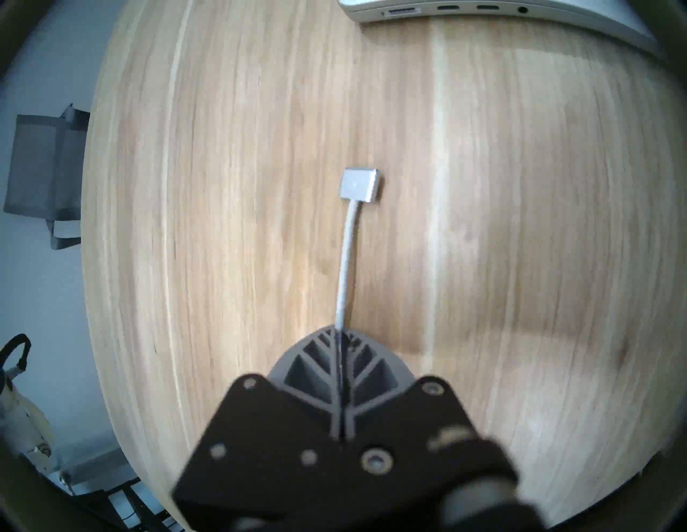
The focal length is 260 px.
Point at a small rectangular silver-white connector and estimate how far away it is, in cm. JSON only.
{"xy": [358, 181], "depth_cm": 10.6}
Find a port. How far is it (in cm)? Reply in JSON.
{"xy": [401, 10], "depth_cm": 8.6}
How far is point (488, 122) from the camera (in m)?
0.085
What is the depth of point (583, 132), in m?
0.070
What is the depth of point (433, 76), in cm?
9.3
